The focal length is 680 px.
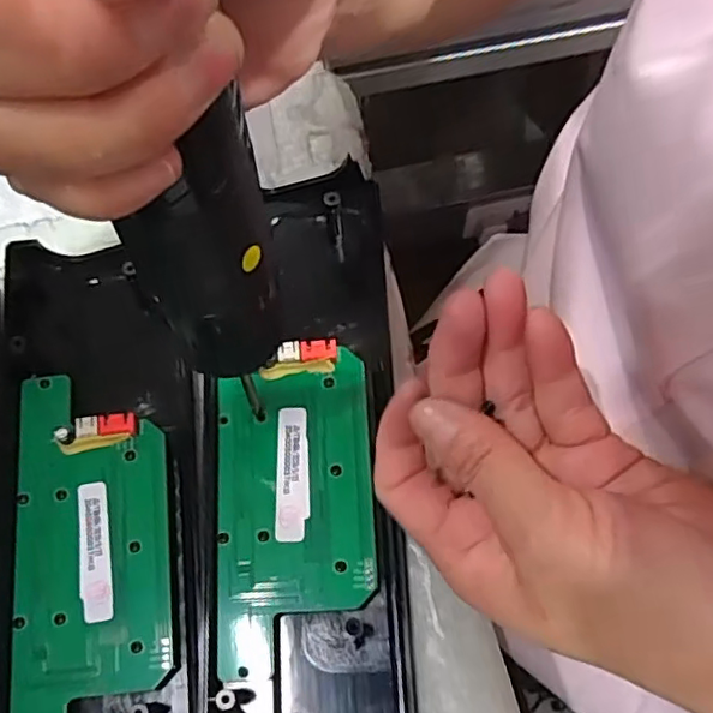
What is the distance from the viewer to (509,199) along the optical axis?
1107mm

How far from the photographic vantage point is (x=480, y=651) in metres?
0.219

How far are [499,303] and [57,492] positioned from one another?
0.163m

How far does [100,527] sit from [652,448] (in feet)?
0.634

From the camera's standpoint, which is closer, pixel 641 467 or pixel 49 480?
pixel 641 467

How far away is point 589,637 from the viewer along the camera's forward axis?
0.170 meters

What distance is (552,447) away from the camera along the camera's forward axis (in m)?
0.214

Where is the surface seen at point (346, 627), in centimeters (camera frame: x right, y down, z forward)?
(-0.3, 9.4, 22.1)

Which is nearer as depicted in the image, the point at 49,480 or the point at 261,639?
the point at 261,639

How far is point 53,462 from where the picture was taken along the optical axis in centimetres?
23.9

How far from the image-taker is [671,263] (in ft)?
0.584

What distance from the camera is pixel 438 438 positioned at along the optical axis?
20.1cm

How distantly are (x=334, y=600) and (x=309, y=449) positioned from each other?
0.179 ft

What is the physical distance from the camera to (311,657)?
0.712ft

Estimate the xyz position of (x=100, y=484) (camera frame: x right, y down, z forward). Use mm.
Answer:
(-92, 47, 236)

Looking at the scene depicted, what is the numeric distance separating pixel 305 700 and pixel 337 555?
0.049 metres

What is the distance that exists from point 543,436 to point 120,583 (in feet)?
0.485

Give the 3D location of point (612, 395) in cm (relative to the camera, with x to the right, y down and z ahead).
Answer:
(9.0, 1.7, 25.0)

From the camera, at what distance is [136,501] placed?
0.768ft

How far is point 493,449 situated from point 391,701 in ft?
0.304
